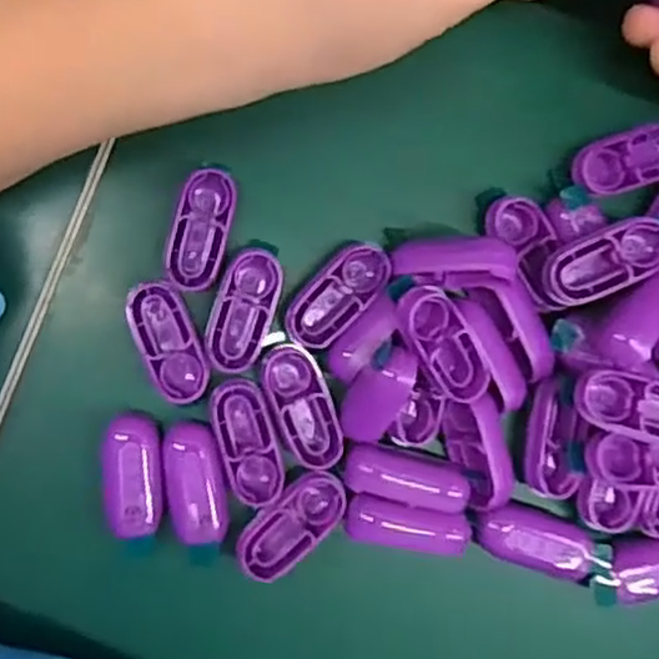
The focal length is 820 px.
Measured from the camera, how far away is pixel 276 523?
0.758ft

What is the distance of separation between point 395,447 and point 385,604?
78mm

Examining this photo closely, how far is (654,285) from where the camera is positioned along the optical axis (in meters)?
0.233

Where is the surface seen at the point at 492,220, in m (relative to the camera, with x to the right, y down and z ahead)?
(0.045, -0.032, 0.240)

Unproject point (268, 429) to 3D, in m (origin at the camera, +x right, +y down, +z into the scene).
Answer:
(-0.017, 0.026, 0.227)

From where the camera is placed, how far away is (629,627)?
0.929 feet

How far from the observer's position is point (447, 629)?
0.288 metres

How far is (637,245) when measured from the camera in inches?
9.17

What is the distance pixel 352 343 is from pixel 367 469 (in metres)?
0.034

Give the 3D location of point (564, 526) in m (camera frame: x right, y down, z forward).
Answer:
(0.064, 0.053, 0.251)

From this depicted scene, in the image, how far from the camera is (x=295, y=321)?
226mm

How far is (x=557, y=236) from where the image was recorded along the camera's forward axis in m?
0.237

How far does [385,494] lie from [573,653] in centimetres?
9.8

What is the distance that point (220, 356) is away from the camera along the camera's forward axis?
0.223 m

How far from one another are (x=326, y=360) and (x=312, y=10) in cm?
9.9

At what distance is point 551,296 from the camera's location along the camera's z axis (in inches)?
9.29

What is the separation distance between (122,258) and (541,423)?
127 mm
